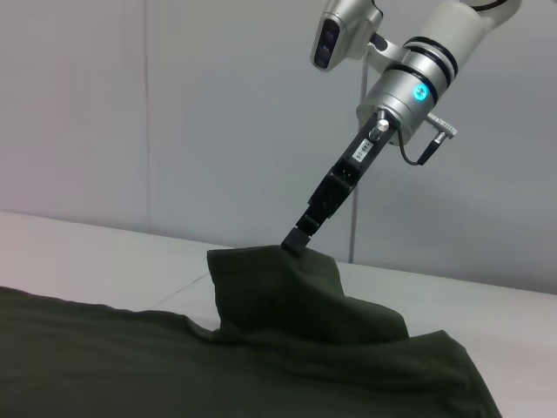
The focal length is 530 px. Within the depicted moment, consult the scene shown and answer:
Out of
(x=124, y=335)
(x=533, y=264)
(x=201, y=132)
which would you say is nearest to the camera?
(x=124, y=335)

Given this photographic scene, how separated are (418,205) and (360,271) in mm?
129

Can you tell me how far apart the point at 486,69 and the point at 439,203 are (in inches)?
7.58

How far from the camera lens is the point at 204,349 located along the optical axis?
520 millimetres

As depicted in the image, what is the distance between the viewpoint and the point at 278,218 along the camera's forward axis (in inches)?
34.38

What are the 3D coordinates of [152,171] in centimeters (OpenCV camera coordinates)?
(-21.3, -7.1, 94.2)

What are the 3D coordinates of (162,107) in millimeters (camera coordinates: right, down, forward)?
(-188, -178, 907)

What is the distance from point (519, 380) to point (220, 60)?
61.8 centimetres

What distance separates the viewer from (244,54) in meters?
0.836

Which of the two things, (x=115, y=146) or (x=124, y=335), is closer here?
(x=124, y=335)

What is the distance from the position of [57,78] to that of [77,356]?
0.619 metres

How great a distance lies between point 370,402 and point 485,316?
268mm

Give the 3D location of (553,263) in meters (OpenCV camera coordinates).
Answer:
(0.386, 0.071, 0.739)

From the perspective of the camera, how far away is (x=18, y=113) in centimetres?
100.6

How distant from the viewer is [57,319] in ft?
1.939

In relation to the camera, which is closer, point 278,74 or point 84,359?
point 84,359

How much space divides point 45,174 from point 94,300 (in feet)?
1.506

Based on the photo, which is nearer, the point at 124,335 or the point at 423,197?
the point at 124,335

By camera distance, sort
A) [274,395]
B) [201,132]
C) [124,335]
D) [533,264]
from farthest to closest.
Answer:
[201,132] → [533,264] → [124,335] → [274,395]

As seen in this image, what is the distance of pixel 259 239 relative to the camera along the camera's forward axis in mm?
894

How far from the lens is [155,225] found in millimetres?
965

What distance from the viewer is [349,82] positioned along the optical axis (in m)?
0.785

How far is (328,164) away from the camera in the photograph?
823 millimetres
